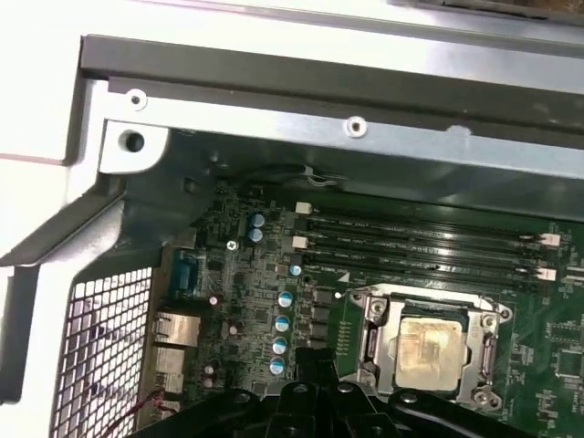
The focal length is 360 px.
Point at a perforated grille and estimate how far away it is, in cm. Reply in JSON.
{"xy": [108, 307], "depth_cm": 15.0}
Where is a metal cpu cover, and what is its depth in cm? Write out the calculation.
Location: (429, 339)
Edge pixels: (361, 337), (494, 353)
Size in the image = √((494 − 361)² + (353 − 337)²) = 134 px
Real size ≈ 8.2 cm
Distance = focal length × real size / size in the image = 360 × 8.2 / 134 = 22.0 cm
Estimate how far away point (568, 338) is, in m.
0.226
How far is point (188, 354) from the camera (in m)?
0.209
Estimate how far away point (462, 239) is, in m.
0.226
